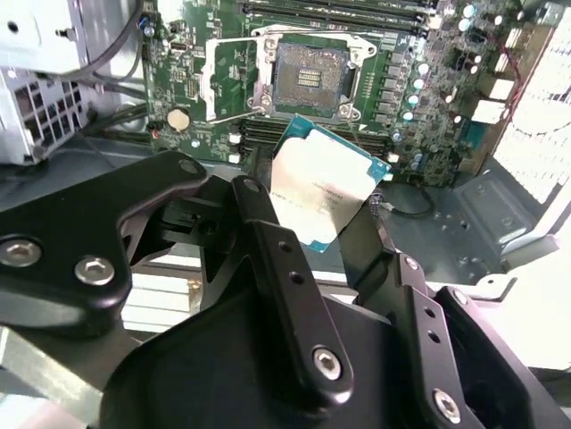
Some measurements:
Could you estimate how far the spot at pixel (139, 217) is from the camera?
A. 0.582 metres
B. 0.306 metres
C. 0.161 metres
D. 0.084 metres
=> D.
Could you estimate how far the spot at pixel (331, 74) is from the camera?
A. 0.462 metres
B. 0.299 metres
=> B.
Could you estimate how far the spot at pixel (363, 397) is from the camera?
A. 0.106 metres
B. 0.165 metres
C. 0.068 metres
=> C.
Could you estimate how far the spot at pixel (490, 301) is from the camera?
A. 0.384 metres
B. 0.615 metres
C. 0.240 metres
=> C.
